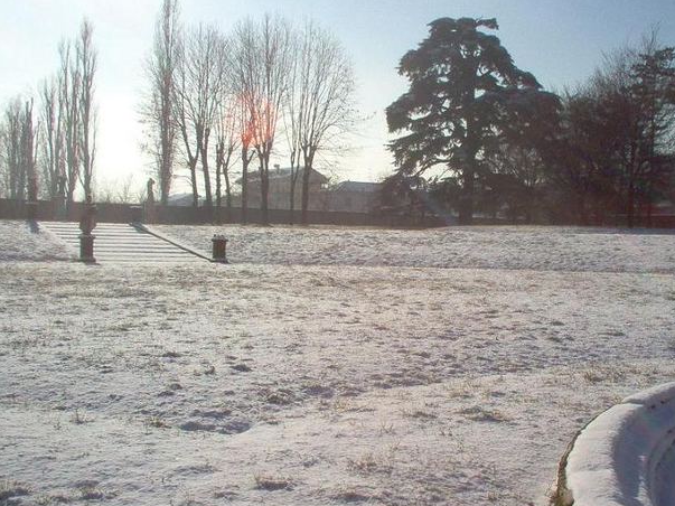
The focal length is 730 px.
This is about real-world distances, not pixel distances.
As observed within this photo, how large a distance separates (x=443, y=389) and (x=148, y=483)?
2559mm

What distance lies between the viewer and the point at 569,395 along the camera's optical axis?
5.04 m

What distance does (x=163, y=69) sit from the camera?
36.9 metres

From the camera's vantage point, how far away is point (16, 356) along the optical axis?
5568mm

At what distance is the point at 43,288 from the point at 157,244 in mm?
9441

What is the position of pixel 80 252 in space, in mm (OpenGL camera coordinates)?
(-5598, 4, -16308)

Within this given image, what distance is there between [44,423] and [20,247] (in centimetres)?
1362

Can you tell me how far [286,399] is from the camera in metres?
4.77

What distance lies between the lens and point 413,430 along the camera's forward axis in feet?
13.6

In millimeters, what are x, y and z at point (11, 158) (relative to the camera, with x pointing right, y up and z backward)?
(-23130, 6698, -53724)

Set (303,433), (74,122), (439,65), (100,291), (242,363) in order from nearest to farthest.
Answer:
(303,433)
(242,363)
(100,291)
(439,65)
(74,122)

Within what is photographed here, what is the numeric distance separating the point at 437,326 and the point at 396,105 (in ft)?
94.8

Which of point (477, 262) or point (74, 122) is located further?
point (74, 122)

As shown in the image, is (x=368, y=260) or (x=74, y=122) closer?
(x=368, y=260)

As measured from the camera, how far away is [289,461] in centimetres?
353

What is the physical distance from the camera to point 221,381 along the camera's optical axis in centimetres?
509

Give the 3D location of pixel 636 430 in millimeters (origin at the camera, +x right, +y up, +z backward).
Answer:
(1533, -910, -3669)

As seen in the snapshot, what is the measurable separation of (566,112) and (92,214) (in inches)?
1080

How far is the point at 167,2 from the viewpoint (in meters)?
37.0

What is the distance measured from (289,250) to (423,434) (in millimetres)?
13864

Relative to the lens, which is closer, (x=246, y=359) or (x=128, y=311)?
(x=246, y=359)

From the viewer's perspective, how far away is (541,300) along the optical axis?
987cm

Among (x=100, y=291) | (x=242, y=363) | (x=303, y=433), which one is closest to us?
(x=303, y=433)
